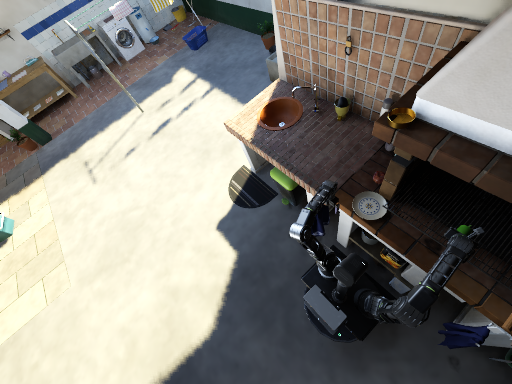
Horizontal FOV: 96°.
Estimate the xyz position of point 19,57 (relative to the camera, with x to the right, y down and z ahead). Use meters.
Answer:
(-5.452, -3.101, 5.332)

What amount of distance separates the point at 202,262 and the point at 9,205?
14.161ft

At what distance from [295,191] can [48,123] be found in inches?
254.83

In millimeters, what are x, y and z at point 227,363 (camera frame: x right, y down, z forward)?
(-270, 1624, 2191)

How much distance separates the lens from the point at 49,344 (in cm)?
274.7

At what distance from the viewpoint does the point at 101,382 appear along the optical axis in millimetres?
2392

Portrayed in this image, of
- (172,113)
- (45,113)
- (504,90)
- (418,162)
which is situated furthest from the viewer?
(45,113)

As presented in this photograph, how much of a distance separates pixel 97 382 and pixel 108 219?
2.003 m

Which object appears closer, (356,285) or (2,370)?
(356,285)

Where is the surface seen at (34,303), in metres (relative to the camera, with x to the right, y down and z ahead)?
(-2.961, 1.491, 3.092)

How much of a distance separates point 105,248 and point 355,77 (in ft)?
11.960

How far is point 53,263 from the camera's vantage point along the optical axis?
335.4 cm

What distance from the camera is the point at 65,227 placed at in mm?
3660

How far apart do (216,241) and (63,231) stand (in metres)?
2.645

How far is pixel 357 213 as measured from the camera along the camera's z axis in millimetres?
1610

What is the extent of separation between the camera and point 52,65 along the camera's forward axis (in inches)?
226.41

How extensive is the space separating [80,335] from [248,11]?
615.8cm

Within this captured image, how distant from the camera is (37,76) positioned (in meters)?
5.695

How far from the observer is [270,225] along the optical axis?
2.780 meters

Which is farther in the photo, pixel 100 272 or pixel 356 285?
pixel 100 272

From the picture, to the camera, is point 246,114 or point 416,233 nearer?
point 416,233

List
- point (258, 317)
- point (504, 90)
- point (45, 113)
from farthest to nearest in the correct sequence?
1. point (45, 113)
2. point (258, 317)
3. point (504, 90)

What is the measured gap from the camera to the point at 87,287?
3005 millimetres
